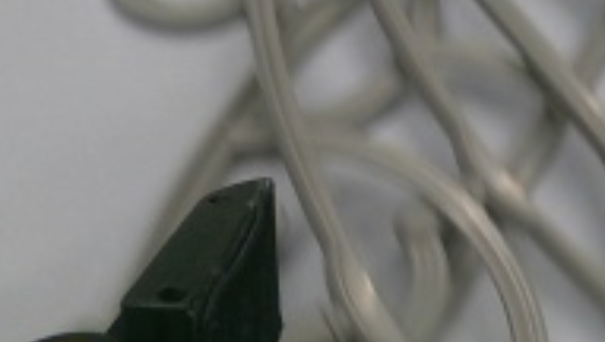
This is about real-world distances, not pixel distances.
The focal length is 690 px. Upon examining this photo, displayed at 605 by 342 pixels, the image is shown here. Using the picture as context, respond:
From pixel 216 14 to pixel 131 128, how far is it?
65 millimetres

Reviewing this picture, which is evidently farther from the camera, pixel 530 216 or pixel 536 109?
pixel 536 109

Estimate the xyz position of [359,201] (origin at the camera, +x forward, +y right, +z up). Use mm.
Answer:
(238, 21, -11)

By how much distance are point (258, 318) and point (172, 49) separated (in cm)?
20.9

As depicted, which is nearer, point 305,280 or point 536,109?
point 305,280

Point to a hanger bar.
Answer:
(340,286)

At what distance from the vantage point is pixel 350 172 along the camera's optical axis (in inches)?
9.62

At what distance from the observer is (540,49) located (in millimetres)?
264

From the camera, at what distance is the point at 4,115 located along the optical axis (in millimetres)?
265

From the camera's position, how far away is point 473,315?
0.696 ft

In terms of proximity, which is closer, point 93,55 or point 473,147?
point 473,147

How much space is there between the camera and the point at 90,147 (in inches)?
10.05

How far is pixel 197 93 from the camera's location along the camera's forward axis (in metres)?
0.27

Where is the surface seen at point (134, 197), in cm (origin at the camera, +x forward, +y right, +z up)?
(24.2, -5.6, -0.9)

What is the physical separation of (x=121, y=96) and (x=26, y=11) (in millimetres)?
64

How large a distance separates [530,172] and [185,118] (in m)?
0.13

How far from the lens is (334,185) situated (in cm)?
24.2

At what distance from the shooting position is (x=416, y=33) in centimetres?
27.5
